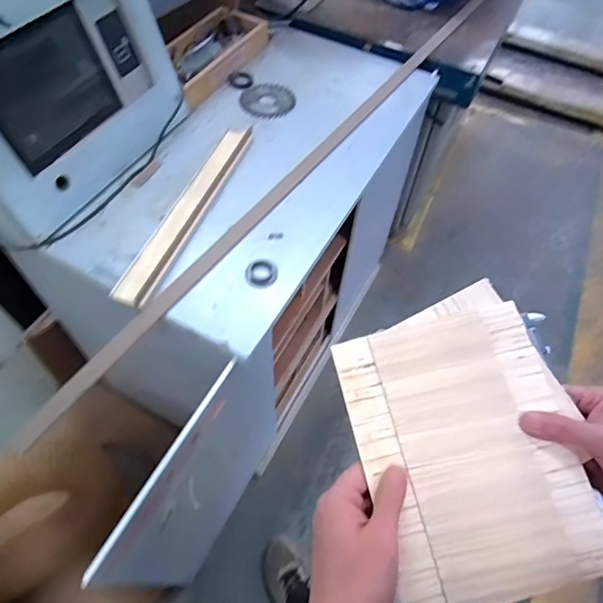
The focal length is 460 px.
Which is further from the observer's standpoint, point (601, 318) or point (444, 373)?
point (601, 318)

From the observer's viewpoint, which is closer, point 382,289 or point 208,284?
point 208,284

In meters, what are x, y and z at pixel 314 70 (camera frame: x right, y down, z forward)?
(0.032, -0.571, 1.137)

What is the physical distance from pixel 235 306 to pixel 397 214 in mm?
1106

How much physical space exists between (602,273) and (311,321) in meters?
1.284

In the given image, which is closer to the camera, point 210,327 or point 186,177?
point 210,327

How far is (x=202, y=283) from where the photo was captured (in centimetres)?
79.5

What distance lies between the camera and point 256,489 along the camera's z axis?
138.7 cm

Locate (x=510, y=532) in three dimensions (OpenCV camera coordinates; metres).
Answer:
(0.168, 0.186, 0.370)

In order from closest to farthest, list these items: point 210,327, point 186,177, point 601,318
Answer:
point 210,327
point 186,177
point 601,318

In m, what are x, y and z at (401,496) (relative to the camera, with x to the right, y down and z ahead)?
(0.080, 0.156, 0.367)

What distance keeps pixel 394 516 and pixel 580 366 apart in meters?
1.660

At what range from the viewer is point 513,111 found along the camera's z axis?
8.029 feet

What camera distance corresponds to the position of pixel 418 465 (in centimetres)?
38.4

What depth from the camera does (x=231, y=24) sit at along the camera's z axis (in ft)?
3.757

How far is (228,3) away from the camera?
121.0 centimetres

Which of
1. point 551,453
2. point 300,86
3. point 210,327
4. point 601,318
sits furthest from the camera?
point 601,318

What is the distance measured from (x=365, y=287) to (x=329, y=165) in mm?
867

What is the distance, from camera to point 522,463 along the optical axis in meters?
0.383

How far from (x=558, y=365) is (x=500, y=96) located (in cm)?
155.3

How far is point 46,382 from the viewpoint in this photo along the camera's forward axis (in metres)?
1.580

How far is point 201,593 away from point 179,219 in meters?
1.040

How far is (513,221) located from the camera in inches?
82.12
